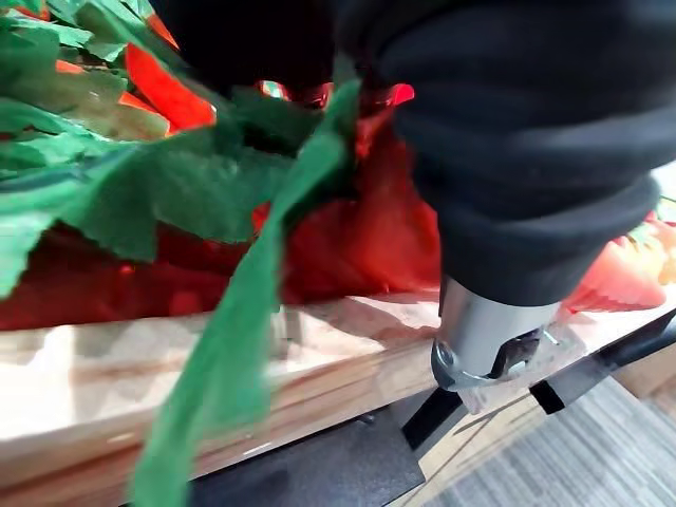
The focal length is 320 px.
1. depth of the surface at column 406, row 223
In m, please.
0.085 m.
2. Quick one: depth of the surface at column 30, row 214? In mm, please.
78 mm.
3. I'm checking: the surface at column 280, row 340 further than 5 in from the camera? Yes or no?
No.
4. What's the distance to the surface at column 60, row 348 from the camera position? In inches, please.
2.6 in.
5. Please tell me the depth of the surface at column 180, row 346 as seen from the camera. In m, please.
0.074 m.
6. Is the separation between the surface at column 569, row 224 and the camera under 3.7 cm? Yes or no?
No.
